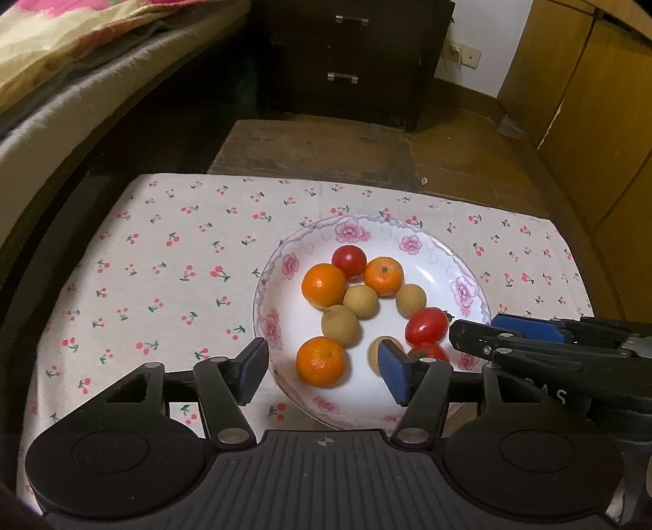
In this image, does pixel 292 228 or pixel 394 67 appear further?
pixel 394 67

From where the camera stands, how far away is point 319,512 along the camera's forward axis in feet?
0.131

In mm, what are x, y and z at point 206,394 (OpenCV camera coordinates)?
(-34, 35, 79)

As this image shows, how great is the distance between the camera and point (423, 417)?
68 mm

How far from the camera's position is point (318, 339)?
20.1cm

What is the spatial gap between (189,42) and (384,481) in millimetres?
604

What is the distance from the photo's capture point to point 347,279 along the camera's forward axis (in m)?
0.254

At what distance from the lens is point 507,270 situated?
0.297m

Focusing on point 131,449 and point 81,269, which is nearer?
point 131,449

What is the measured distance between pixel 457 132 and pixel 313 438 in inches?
49.22

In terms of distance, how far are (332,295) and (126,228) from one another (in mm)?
231

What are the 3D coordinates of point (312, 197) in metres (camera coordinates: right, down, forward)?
(-0.013, -0.084, 0.321)

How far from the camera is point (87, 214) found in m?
0.251

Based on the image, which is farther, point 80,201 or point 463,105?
point 463,105

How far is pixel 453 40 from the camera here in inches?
35.98

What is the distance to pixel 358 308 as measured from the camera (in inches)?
9.04

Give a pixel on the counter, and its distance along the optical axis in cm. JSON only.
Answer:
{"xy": [163, 261], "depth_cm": 25.9}

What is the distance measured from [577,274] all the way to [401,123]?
32.27 inches
